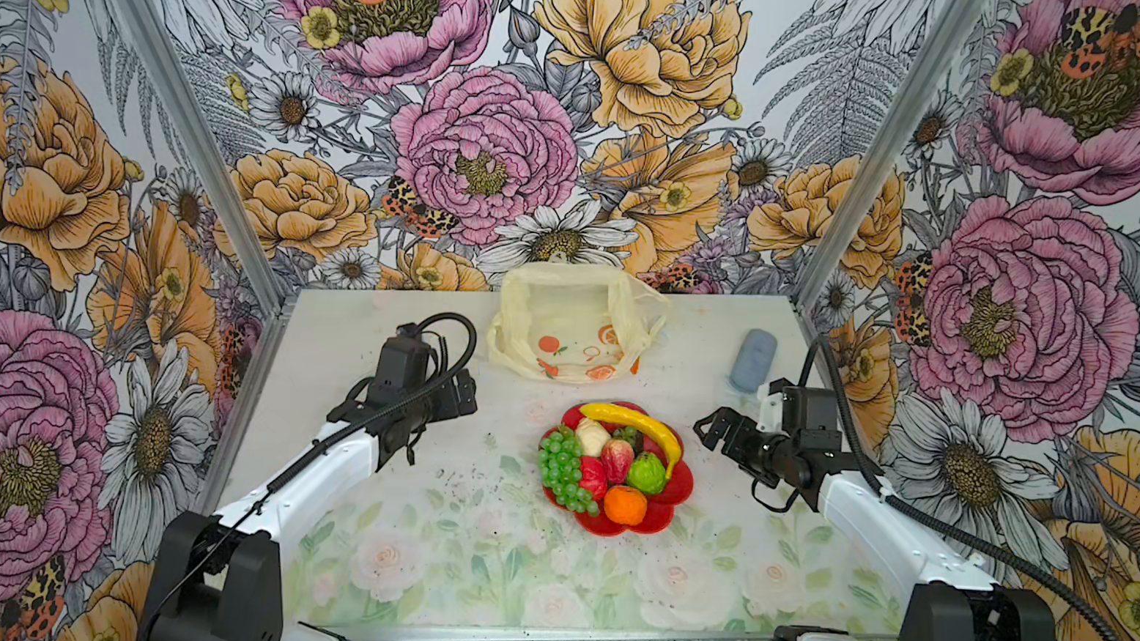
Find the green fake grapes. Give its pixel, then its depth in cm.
(560, 452), 88.8 cm
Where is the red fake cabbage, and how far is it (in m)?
(593, 478), 0.894 m
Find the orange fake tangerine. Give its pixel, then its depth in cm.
(623, 503), 87.5 cm
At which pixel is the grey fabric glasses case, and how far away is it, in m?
(755, 351), 1.111 m
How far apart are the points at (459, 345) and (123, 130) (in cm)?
64.7
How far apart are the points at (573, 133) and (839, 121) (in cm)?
46.4
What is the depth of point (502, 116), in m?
0.961
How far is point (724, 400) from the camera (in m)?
1.070
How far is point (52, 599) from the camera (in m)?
0.677
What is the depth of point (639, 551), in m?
0.881
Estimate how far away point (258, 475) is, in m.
0.972
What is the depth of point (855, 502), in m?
0.569
